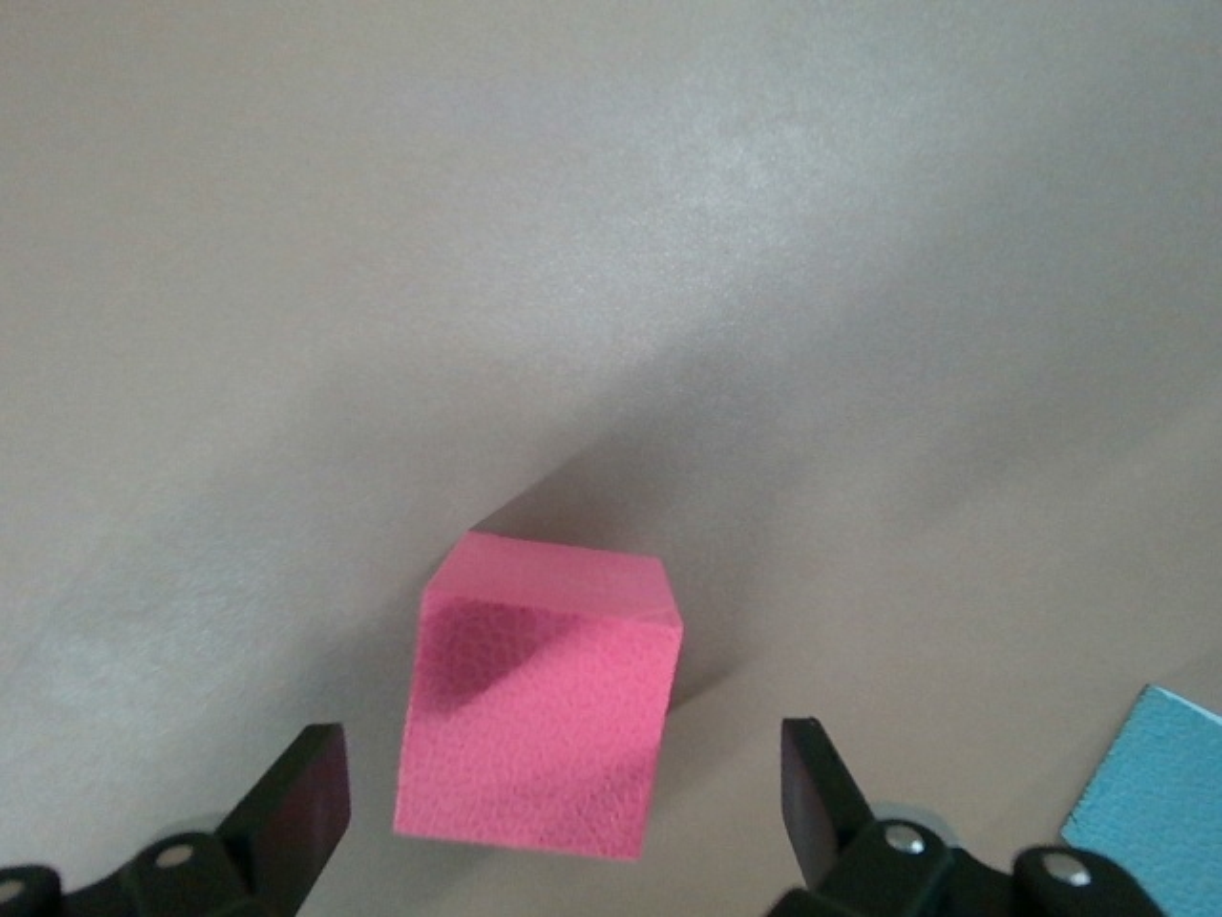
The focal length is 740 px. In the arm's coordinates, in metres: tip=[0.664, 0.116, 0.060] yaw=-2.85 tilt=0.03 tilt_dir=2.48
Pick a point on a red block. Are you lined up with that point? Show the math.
Red block: at (539, 717)
Going straight down, the gripper lands at: (567, 715)
Error right in the picture ~ -0.006 m
Error up in the picture ~ 0.000 m
Picture right, in the arm's axes = (cos(yaw), sin(yaw)) = (cos(-2.85), sin(-2.85)) = (-0.958, -0.287)
Picture up, in the arm's axes = (-sin(yaw), cos(yaw)) = (0.287, -0.958)
Move = error right * picture right + error up * picture up = -0.006 * (-0.958, -0.287) + 0.000 * (0.287, -0.958) = (0.006, 0.002) m
New position = tip + move = (0.664, 0.116) + (0.006, 0.002) = (0.670, 0.118) m
Length of the move = sqrt(0.006**2 + 0.002**2) = 0.006 m
Lined up (within 0.02 m)? 0.006 < 0.02, so yes
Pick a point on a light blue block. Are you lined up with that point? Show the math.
Light blue block: at (1150, 791)
Going straight down, the gripper lands at: (567, 715)
Error right in the picture ~ 0.175 m
Error up in the picture ~ -0.049 m
Picture right, in the arm's axes = (cos(yaw), sin(yaw)) = (cos(-2.85), sin(-2.85)) = (-0.958, -0.287)
Picture up, in the arm's axes = (-sin(yaw), cos(yaw)) = (0.287, -0.958)
Move = error right * picture right + error up * picture up = 0.175 * (-0.958, -0.287) + (-0.049) * (0.287, -0.958) = (-0.182, -0.003) m
New position = tip + move = (0.664, 0.116) + (-0.182, -0.003) = (0.482, 0.113) m
Length of the move = sqrt((-0.182)**2 + (-0.003)**2) = 0.182 m
Lined up (within 0.02 m)? 0.182 >= 0.02, so no
